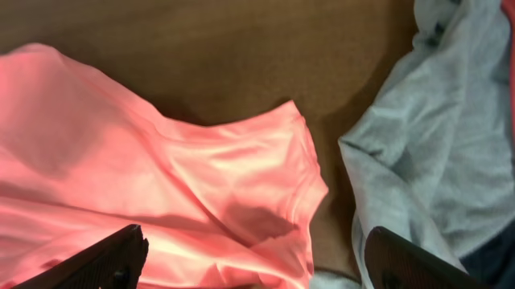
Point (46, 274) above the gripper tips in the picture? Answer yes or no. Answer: No.
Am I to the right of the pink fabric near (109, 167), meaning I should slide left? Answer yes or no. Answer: Yes.
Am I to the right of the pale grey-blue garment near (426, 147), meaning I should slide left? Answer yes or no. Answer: No.
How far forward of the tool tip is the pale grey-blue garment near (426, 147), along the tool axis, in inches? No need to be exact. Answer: 4 inches.
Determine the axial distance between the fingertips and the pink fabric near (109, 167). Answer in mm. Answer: 167 millimeters.
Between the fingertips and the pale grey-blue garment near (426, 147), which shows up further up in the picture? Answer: The pale grey-blue garment near (426, 147).
